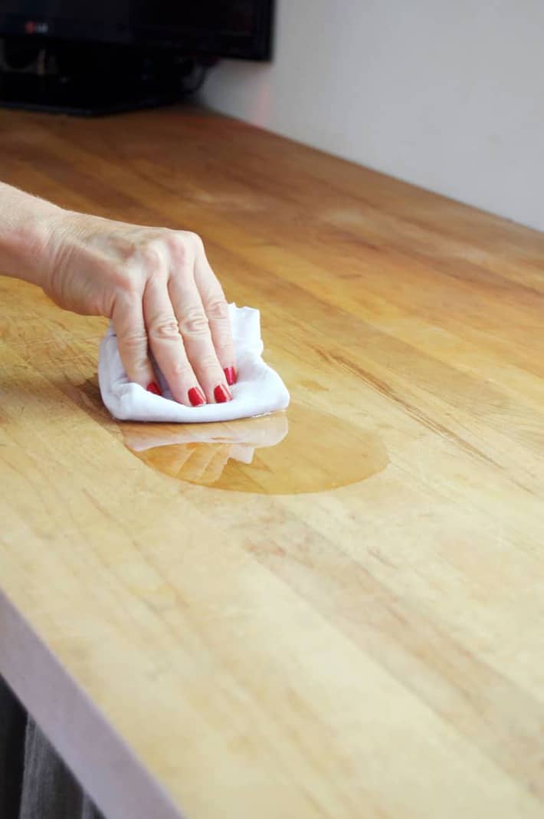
Weighing point x=506, y=455 against point x=335, y=581 for camera distance, the nearer is point x=335, y=581.
In camera coordinates, point x=228, y=390 has a depth of 104.3 cm.
The camera is separated from the folded cloth at pixel x=165, y=409 by 100.7 cm.
The estimated depth of point x=267, y=393 from the camera is 103.1 cm.
